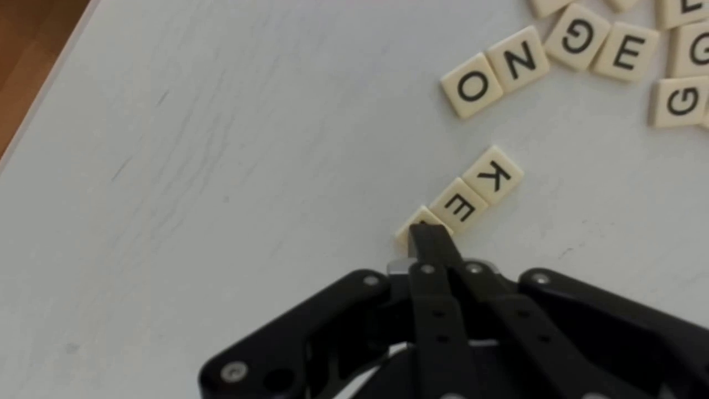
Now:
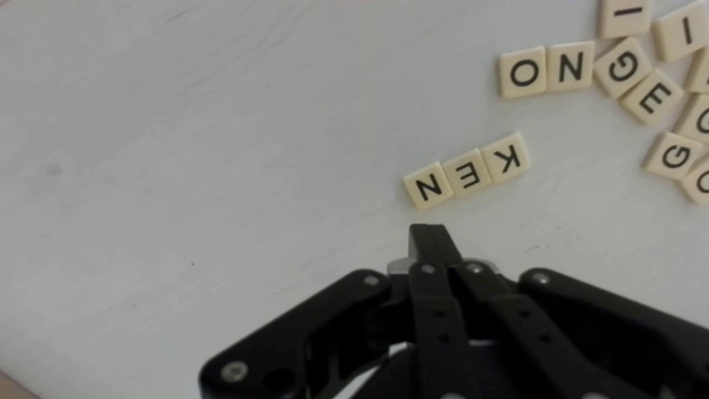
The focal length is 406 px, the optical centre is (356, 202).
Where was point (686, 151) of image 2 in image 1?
[691, 91]
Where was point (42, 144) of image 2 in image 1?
[48, 331]
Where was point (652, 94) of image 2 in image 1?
[624, 49]
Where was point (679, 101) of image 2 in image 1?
[658, 43]
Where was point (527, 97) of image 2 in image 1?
[487, 108]
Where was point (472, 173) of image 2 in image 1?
[463, 204]
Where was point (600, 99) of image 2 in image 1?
[567, 77]
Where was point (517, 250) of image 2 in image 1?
[549, 261]
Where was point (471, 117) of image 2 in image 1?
[438, 150]
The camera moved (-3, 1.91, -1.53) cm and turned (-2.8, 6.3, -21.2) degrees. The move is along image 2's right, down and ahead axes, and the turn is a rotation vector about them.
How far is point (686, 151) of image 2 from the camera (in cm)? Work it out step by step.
Same point in image 1: (691, 91)
Lens distortion: small
Without the rotation = (691, 91) rotated by (2.8, -6.3, 21.2) degrees = (643, 192)
Disparity in x = 643 - 686 = -43 px
Pixels from centre = 643 - 356 = 287 px
Depth = (focal length * move right - pixels from centre * move ahead) / disparity = (406 * (-3) - 287 * (-1.53)) / (-43) = (-1218 - (-439.11)) / (-43) = -778.89 / (-43) = 18.1 cm
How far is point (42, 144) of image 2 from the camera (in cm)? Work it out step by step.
Same point in image 1: (48, 331)
Lens distortion: small
Without the rotation = (48, 331) rotated by (2.8, -6.3, 21.2) degrees = (-51, 183)
Disparity in x = -51 - 42 = -93 px
Pixels from centre = -51 - 356 = -407 px
Depth = (focal length * move right - pixels from centre * move ahead) / disparity = (406 * (-3) - (-407) * (-1.53)) / (-93) = (-1218 - 622.71) / (-93) = -1840.71 / (-93) = 19.8 cm
